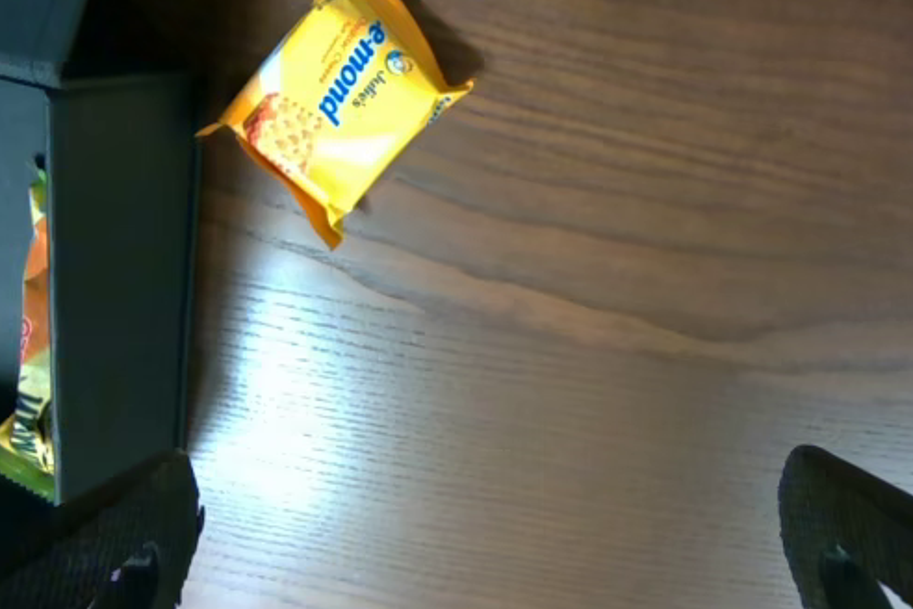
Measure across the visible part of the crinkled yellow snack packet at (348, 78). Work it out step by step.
Real span ~ 6.9 cm
Opposite edges: (271, 169), (407, 10)
Span in the image = sqrt((407 - 271)**2 + (169 - 10)**2) = 209 px
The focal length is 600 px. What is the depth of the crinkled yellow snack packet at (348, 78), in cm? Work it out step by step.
Distance = focal length * real span / span in the image = 600 * 6.9 / 209 = 19.8 cm
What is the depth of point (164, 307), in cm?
21.8
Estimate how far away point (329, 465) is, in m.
0.269
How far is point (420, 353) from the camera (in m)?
0.250
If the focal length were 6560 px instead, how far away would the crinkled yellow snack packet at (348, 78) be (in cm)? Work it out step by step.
Distance = focal length * real span / span in the image = 6560 * 6.9 / 209 = 216.6 cm
